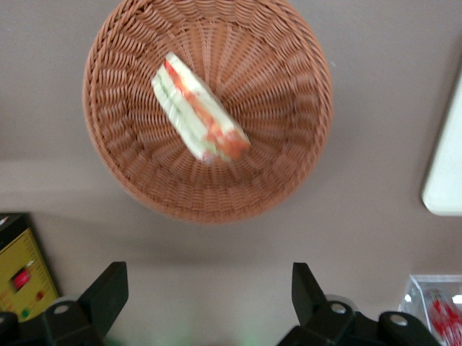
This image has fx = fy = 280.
### How is the sandwich positioned relative to the gripper's fingertips? Answer with x, y, z in millimetres, where the camera axes are x forward, y right, z up.
(115, -22, 120)

